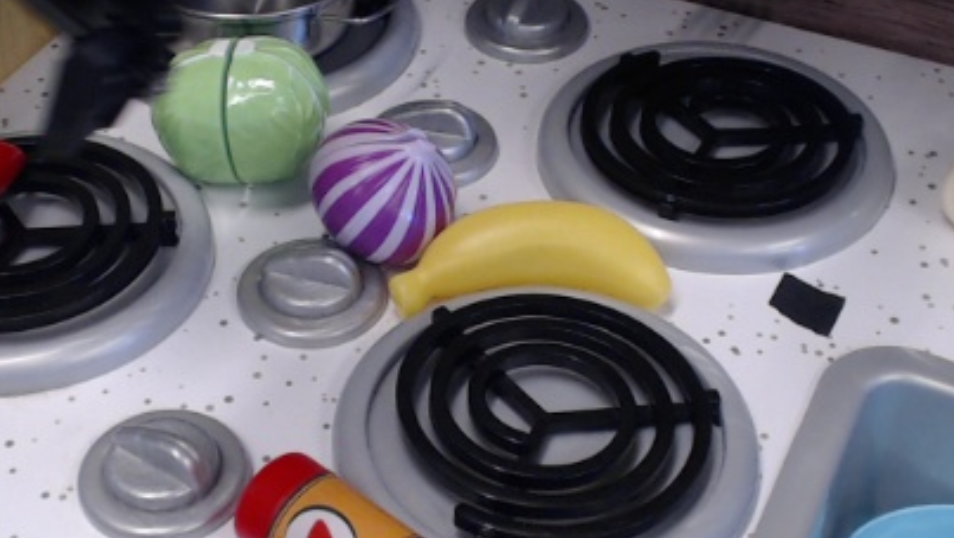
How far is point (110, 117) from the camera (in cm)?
45.5
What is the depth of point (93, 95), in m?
0.417
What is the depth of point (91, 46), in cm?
40.7
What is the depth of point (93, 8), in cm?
42.0
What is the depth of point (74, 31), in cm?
42.0
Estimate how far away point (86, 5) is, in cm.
42.0
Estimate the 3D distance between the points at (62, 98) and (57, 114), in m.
0.008
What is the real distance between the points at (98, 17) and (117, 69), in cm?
1.8
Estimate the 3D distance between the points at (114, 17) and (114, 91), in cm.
2.3
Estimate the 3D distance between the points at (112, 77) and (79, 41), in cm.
1.3
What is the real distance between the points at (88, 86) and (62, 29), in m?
0.021
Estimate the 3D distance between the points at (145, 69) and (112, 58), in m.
0.011
